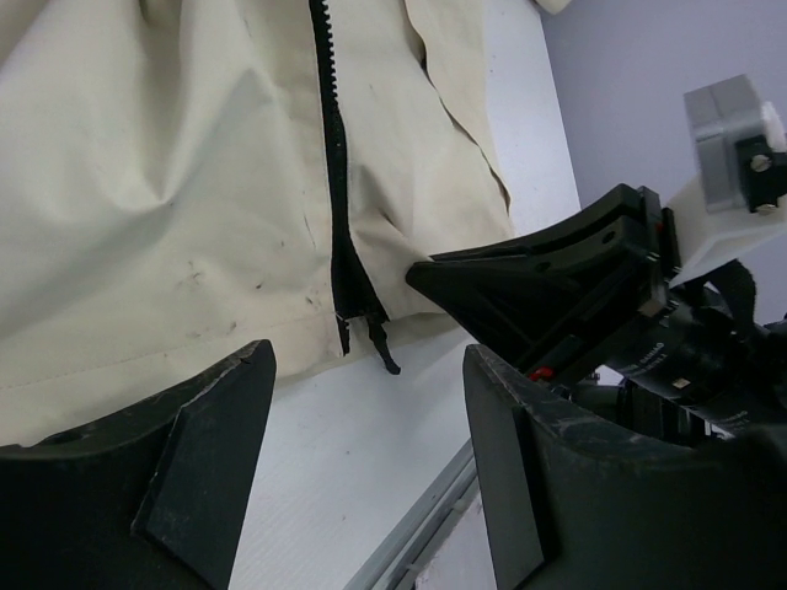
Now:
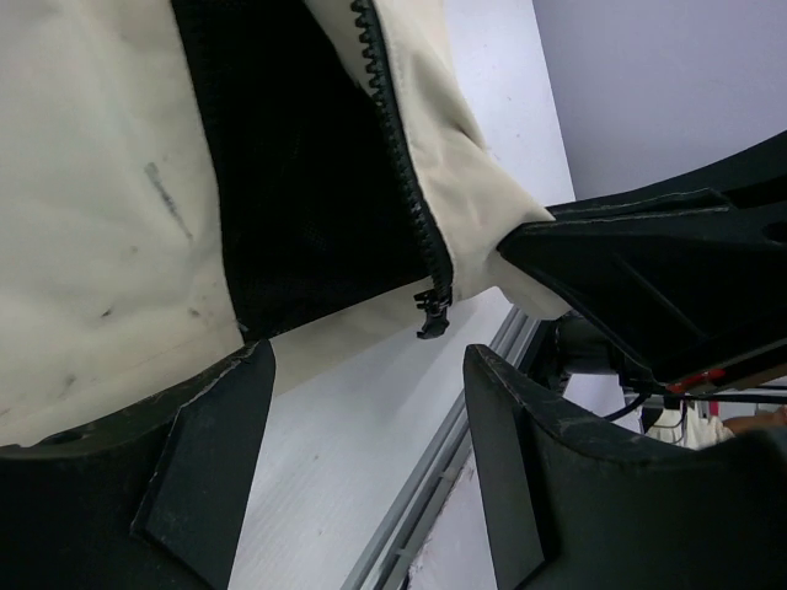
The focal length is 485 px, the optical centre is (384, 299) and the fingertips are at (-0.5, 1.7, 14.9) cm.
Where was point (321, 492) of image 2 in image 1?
[348, 484]
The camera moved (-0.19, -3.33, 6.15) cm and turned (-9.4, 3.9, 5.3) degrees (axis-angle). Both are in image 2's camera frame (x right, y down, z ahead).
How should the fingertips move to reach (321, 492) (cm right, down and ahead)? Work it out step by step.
Same point in image 1: (348, 484)
Lens distortion: small
Without the rotation = (348, 484) rotated by (9.4, -3.9, -5.3) degrees = (330, 402)
Shift in y = 402 - 492 = -90 px
Pixels from centre = 402 - 299 = 103 px
Depth = (focal length * move down - pixels from centre * move ahead) / shift = (485 * (-3.33) - 103 * 6.15) / (-90) = (-1615.05 - 633.45) / (-90) = -2248.5 / (-90) = 25.0 cm
Right of the camera = (x - centre x) * depth / focal length = (321 - 384) * 25.0 / 485 = -3.2 cm
Down from the camera = (y - centre y) * depth / focal length = (492 - 299) * 25.0 / 485 = 9.9 cm
Offset = (right, down, depth) - fingertips = (-3.2, 9.9, 25.0) - (-0.5, 1.7, 14.9) = (-2.7, 8.2, 10.1) cm
If I closed now, would that point be between the fingertips? no
